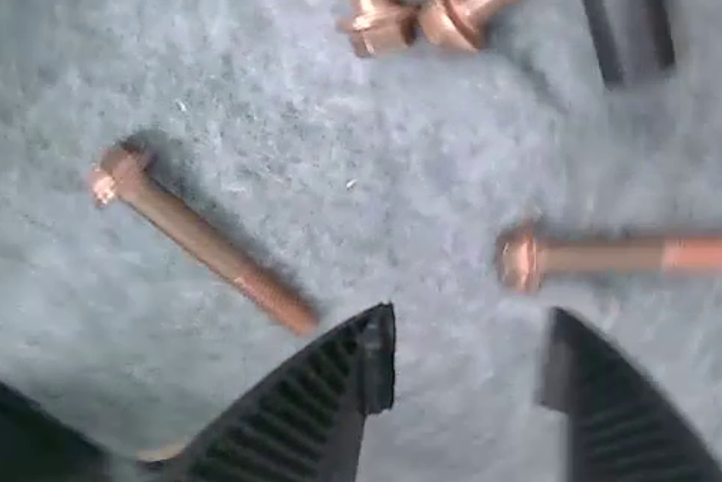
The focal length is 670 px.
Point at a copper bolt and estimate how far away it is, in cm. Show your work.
Location: (120, 177)
Edge pixels: (99, 163), (280, 282)
Span in pixels = √((280 − 99)² + (282 − 163)²) = 217 px
Physical span ≈ 6.0 cm
Distance from the camera = focal length × physical span / span in pixels = 670 × 6.0 / 217 = 18.5 cm
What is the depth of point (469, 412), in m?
0.230
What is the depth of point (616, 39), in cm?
17.1
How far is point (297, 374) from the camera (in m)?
0.105
